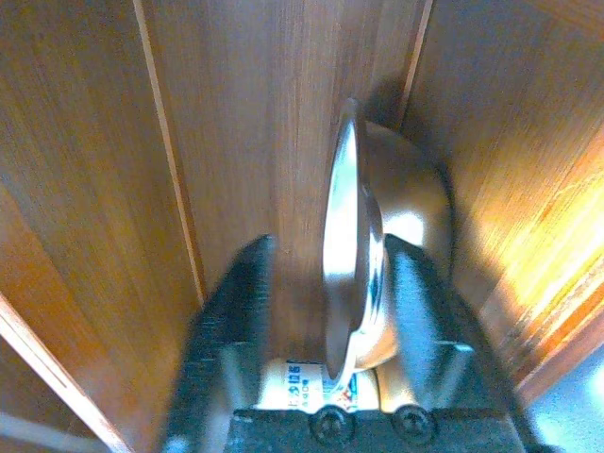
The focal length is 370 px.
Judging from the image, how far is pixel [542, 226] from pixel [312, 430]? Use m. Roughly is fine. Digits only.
0.08
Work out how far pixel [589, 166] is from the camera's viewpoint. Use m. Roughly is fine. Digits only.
0.09
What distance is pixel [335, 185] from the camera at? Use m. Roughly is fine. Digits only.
0.27
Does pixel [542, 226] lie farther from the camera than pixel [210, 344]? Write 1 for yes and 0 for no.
1
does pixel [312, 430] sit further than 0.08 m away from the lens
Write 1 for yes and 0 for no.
0
